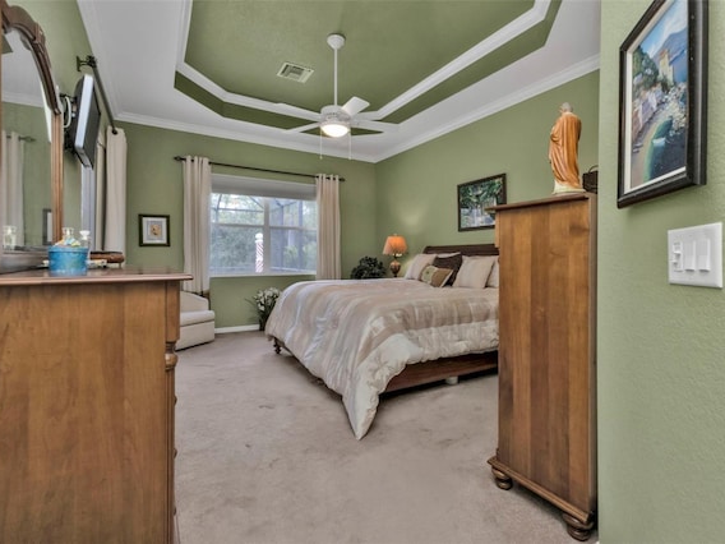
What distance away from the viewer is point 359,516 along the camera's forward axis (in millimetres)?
1528

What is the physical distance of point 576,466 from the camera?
1.40 meters

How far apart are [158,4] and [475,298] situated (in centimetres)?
320

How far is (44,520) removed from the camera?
3.04 ft

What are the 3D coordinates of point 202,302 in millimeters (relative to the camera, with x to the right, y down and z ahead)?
(-1979, 371, 4737)

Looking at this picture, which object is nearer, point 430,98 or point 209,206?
point 430,98

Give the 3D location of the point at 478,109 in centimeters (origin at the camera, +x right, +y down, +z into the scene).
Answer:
(142, -199, 452)

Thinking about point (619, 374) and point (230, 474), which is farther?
point (230, 474)

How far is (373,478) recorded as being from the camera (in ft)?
5.85

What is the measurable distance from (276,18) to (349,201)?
3.48 meters

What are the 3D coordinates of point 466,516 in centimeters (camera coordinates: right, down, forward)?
(43, 100, 151)

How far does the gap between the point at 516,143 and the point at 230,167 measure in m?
3.82

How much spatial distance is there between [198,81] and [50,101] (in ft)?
8.89

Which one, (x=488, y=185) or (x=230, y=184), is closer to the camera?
(x=488, y=185)

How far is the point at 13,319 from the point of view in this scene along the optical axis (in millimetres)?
895

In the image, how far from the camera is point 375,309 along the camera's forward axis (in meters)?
2.65

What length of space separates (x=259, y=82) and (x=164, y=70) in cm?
93

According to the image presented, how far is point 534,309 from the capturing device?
1577 mm

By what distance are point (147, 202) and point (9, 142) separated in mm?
4164

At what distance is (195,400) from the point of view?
281 cm

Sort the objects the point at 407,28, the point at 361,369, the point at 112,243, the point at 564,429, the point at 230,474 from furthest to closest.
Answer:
the point at 112,243
the point at 407,28
the point at 361,369
the point at 230,474
the point at 564,429

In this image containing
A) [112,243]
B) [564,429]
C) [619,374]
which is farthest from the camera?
[112,243]

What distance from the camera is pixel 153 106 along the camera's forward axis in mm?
4490
